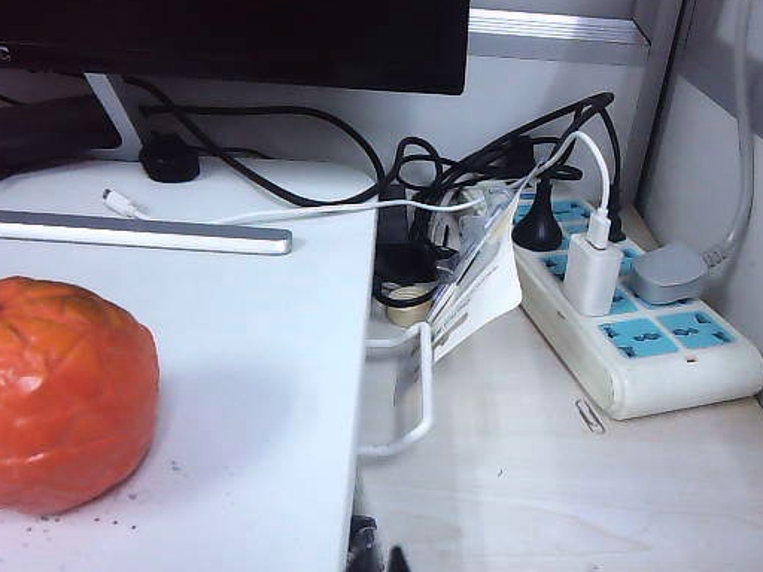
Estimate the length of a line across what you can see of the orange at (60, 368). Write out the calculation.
Actual size ≈ 7.5 cm
Edge pixels: (60, 282), (60, 513)
Size in the image = 513 − 282 = 231 px
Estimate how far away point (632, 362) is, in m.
0.376
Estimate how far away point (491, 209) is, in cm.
49.5
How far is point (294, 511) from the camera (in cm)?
23.8
